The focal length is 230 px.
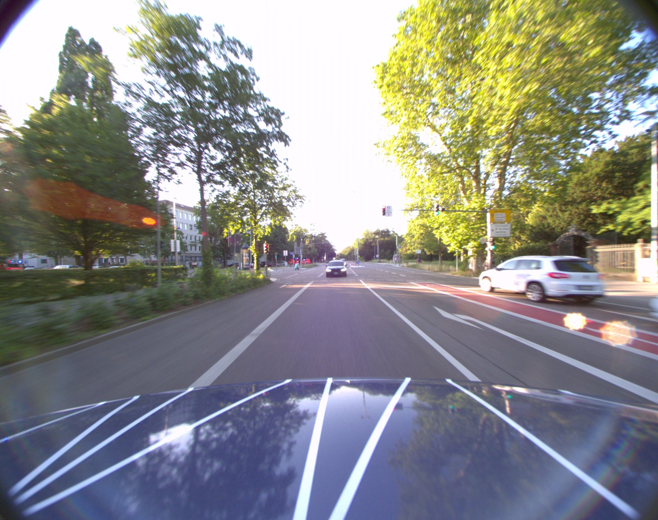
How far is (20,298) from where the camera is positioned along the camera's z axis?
8370 mm

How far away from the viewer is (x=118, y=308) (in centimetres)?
723

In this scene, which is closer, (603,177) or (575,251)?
(603,177)

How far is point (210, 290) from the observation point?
9.46 meters

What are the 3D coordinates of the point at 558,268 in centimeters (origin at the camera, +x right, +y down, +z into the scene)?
(756, 20, 765)

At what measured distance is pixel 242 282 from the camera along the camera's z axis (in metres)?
13.3

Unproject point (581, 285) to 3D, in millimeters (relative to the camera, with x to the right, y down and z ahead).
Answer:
(7914, 706, 7277)

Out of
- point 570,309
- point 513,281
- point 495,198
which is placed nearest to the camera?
point 570,309

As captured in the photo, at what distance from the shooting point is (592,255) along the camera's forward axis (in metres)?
15.5

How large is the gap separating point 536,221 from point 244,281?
1584 inches

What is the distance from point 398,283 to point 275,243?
5084 cm

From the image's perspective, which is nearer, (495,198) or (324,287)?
(324,287)

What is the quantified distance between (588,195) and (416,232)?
881 inches

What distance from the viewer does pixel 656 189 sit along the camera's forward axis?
11.6 metres

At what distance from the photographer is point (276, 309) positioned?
26.7ft

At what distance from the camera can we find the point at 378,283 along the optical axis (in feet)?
50.3

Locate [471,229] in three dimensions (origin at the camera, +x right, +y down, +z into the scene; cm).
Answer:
(1196, -275, 1951)

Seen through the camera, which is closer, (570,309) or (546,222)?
(570,309)

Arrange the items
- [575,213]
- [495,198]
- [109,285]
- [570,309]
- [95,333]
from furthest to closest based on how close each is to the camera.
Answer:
1. [575,213]
2. [495,198]
3. [109,285]
4. [570,309]
5. [95,333]

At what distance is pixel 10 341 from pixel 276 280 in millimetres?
16445

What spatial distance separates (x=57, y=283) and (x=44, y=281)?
1.22 ft

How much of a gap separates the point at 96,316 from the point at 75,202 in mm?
10115

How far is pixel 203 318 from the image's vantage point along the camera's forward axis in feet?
23.6
